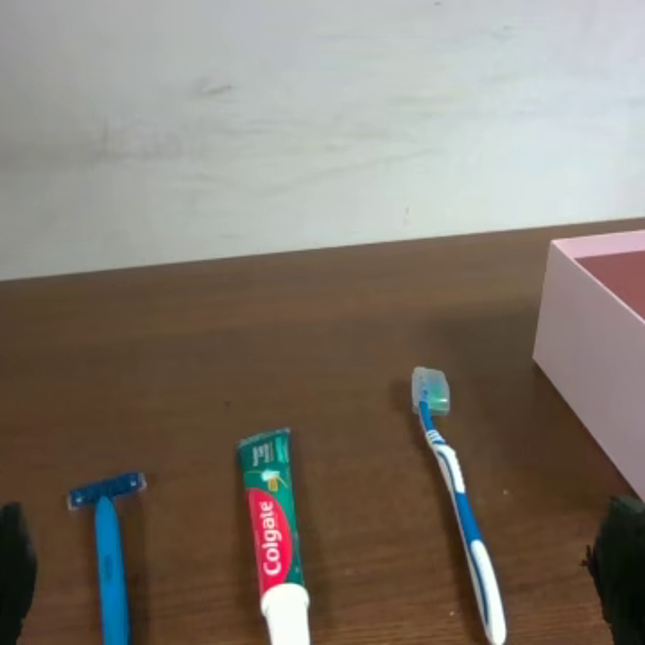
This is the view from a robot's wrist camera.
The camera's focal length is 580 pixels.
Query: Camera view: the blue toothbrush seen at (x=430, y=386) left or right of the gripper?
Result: right
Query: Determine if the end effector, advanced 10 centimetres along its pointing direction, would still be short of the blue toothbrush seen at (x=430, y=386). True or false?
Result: true
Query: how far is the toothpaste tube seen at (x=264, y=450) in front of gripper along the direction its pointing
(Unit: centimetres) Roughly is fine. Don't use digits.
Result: nineteen centimetres
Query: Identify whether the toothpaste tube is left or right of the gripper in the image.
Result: left
